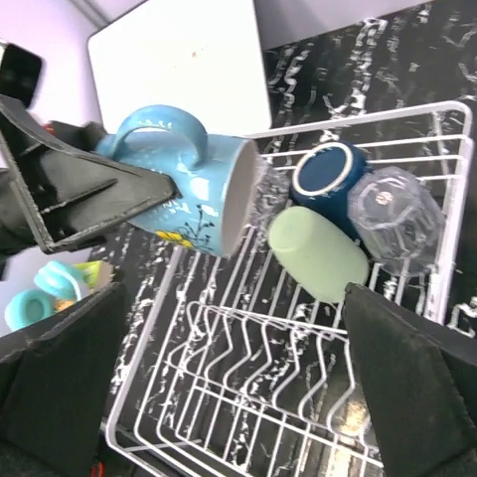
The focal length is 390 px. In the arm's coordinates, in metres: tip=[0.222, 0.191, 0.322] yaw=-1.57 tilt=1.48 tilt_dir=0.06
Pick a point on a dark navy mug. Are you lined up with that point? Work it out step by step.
Dark navy mug: pixel (332, 174)
Where the gripper would land if it went straight down: (428, 413)
Gap right in the picture: about -0.012 m
Gap up in the picture: about 0.221 m
Picture right, in the arm's axes = (cos(yaw), sin(yaw)) = (cos(-1.57), sin(-1.57)) = (0.001, -1.000)
Picture up, in the arm's axes = (-sin(yaw), cos(yaw)) = (1.000, 0.001)
Move = gap right * picture right + gap up * picture up = -0.012 * (0.001, -1.000) + 0.221 * (1.000, 0.001) = (0.221, 0.012) m
New position = tip + move = (0.222, 0.191) + (0.221, 0.012) = (0.443, 0.203) m
Length of the move = sqrt(0.221^2 + 0.012^2) = 0.221 m
Lined up (within 0.02 m)? 0.221 >= 0.02, so no
